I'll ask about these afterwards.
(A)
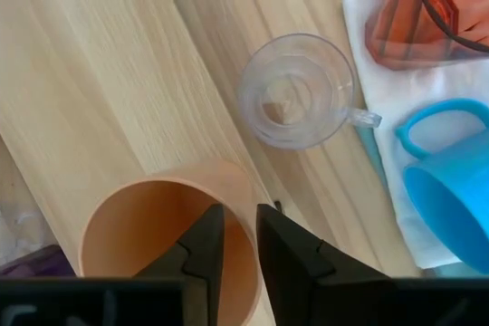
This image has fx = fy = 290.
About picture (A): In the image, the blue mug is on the right.
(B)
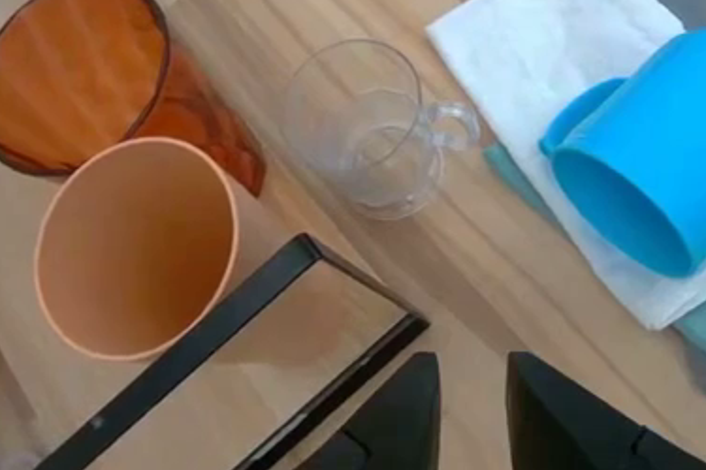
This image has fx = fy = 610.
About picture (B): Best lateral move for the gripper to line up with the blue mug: right.
